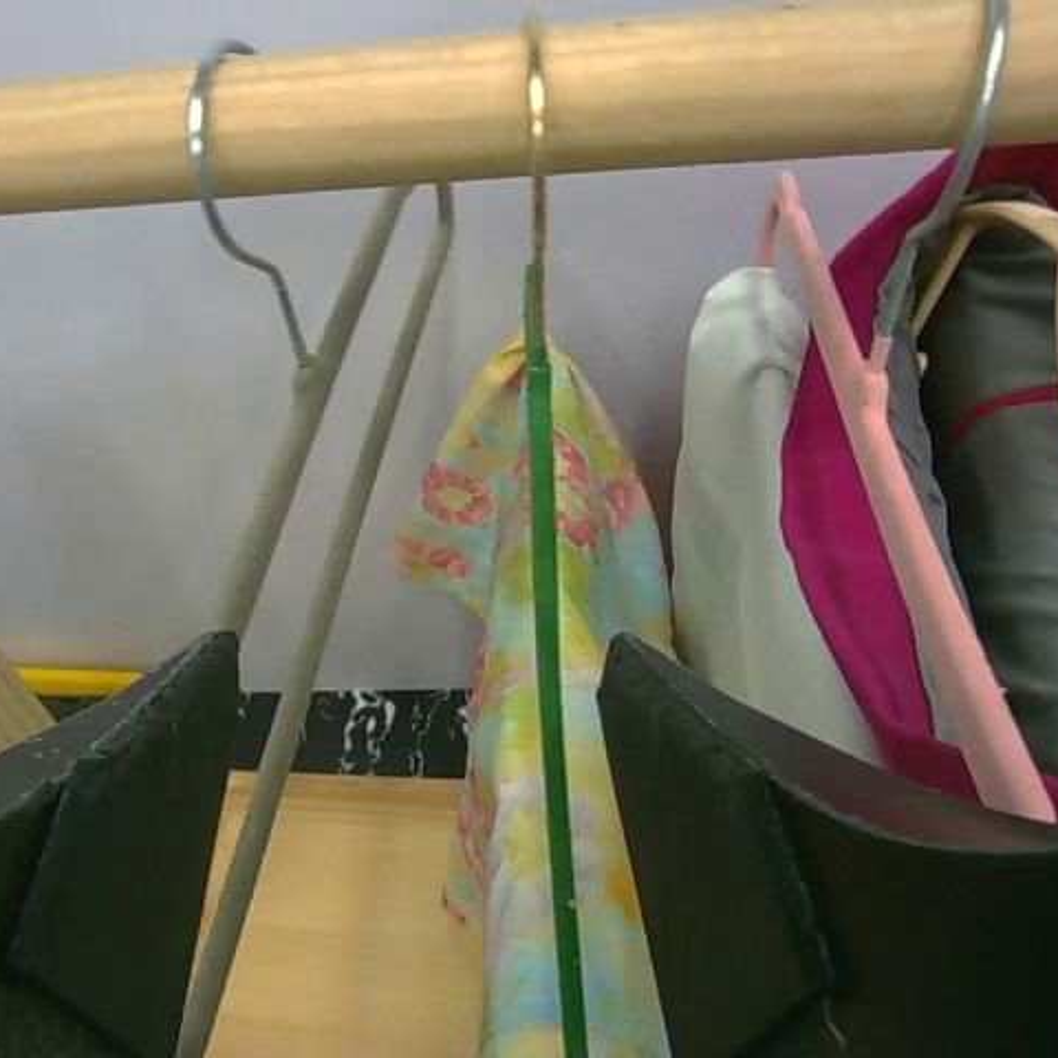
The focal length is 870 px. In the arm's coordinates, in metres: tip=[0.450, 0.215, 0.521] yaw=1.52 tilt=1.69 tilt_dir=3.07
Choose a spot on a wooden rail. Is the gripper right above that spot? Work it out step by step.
Wooden rail: at (371, 113)
Going straight down, the gripper lands at: (490, 978)
Offset right in the picture ≈ 0.002 m
Offset up in the picture ≈ 0.088 m
Picture right, in the arm's axes = (cos(yaw), sin(yaw)) = (cos(1.52), sin(1.52)) = (0.051, 0.999)
Picture up, in the arm's axes = (-sin(yaw), cos(yaw)) = (-0.999, 0.051)
Move = offset right × picture right + offset up × picture up = 0.002 × (0.051, 0.999) + 0.088 × (-0.999, 0.051) = (-0.088, 0.006) m
New position = tip + move = (0.450, 0.215) + (-0.088, 0.006) = (0.362, 0.221) m
Distance to move = √((-0.088)² + 0.006²) = 0.088 m
Lined up (within 0.02 m)? 0.088 ≥ 0.02, so no
